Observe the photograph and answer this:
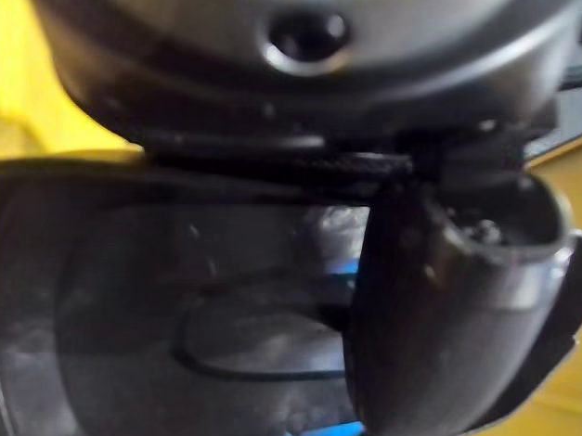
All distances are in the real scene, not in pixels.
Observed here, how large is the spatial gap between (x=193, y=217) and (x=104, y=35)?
0.04 m

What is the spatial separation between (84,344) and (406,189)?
0.09m

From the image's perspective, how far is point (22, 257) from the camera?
70 mm

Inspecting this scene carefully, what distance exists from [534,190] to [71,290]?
0.11 m

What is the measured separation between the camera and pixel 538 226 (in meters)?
0.04

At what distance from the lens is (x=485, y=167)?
0.165 ft

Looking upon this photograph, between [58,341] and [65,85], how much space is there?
65mm

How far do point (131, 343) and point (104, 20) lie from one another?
0.07m

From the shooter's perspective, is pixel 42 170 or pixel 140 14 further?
pixel 42 170

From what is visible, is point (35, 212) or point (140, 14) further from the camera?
point (35, 212)

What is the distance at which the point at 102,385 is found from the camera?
0.08m

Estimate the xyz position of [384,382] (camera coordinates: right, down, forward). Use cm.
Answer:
(2.1, 3.7, 5.9)

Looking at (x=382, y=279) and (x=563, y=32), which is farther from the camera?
(x=382, y=279)

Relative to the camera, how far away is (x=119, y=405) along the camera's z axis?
82 millimetres

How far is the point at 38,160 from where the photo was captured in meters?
0.07

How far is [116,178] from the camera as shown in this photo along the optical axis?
0.210 ft

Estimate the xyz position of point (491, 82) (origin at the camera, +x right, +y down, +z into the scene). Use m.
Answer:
(0.030, -0.020, 0.042)

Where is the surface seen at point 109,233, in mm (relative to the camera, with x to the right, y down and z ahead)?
(-45, 4, 72)

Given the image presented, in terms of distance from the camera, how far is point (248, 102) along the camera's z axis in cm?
4.9

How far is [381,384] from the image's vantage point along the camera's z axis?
2.37 inches

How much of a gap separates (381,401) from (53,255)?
8.8cm
